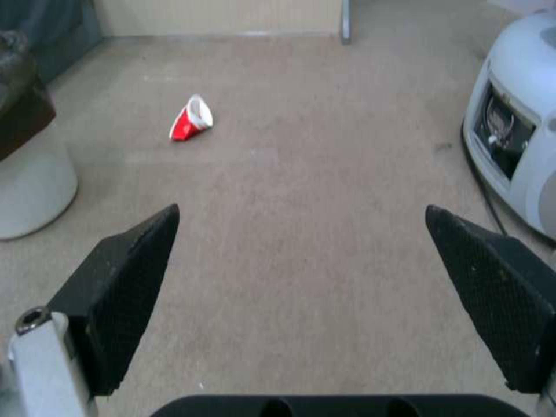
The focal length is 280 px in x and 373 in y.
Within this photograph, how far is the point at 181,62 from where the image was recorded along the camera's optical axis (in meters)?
1.292

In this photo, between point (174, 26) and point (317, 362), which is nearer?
point (317, 362)

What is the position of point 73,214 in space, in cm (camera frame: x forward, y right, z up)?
(68.0, -49.8, -1.0)

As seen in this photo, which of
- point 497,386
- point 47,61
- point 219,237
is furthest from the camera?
point 47,61

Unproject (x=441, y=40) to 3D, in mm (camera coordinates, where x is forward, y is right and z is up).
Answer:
(1375, 806, 621)

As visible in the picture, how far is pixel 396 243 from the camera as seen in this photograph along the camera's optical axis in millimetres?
583

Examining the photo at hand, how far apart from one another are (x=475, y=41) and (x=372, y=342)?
1425 mm

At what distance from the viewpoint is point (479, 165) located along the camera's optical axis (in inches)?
27.39

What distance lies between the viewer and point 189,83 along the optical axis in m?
1.142

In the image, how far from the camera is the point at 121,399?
413 mm

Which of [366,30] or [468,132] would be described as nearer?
[468,132]

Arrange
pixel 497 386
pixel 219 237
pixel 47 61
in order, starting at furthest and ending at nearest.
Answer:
pixel 47 61 → pixel 219 237 → pixel 497 386

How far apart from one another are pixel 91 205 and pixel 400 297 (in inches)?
28.42

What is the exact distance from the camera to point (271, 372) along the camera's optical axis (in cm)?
43.2

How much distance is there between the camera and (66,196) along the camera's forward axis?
2.249 feet

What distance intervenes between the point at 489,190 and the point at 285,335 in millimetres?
569

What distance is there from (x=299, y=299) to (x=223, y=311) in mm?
136

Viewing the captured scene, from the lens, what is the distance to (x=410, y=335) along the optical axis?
46.3 cm

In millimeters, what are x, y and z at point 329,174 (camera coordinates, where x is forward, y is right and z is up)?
(739, 133, 66)

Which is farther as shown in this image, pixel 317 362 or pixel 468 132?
pixel 468 132

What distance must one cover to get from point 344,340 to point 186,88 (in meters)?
0.956

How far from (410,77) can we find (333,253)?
32.30 inches

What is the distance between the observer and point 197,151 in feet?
2.735
